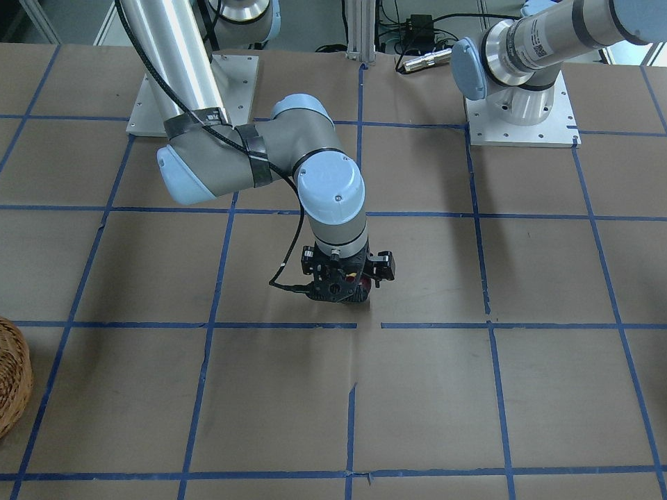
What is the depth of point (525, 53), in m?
0.80
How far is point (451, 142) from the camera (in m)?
1.08
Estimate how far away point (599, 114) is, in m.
1.15
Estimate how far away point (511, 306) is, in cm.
88.3
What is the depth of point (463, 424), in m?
0.78
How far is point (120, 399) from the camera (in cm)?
77.2
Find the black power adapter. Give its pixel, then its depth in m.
(417, 31), 2.286 m
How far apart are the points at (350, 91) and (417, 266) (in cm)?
49.0
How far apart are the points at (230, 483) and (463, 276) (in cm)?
51.7
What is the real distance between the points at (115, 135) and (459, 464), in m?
0.96
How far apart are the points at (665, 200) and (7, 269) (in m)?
1.29
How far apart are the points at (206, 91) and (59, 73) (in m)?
0.81
